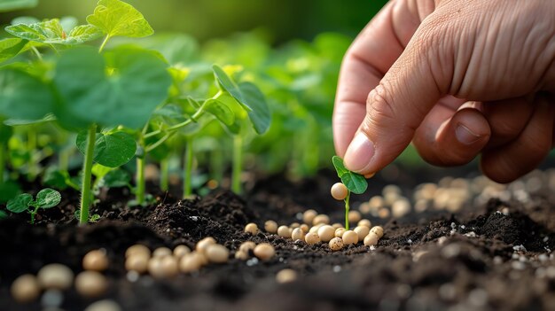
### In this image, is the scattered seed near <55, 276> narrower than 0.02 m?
Yes.

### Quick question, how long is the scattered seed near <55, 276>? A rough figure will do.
~0.01 m.

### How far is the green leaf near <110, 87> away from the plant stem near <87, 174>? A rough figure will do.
~0.04 m.

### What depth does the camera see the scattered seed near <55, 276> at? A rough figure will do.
~0.23 m.

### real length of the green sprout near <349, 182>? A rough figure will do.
~0.03 m.

